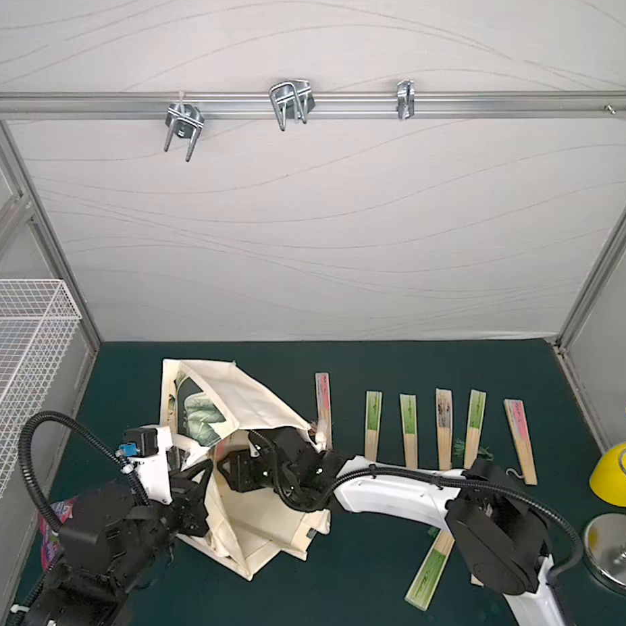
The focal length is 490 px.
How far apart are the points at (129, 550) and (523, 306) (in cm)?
105.2
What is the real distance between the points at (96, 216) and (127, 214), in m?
0.06
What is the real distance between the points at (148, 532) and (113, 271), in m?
0.74
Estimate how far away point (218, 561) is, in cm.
74.1
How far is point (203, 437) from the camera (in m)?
0.65
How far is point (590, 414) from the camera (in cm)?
116.6
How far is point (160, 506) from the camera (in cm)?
58.1
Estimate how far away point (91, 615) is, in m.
0.47
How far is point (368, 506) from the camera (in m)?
0.63
